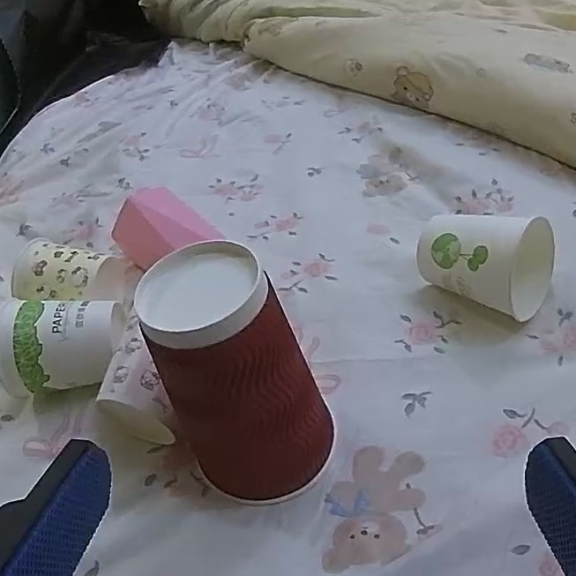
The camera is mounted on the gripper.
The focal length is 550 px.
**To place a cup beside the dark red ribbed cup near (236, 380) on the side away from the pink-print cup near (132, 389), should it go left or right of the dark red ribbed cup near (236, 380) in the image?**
right

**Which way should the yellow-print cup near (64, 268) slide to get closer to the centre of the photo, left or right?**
right

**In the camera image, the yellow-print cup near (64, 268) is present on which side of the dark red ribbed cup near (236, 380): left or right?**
left

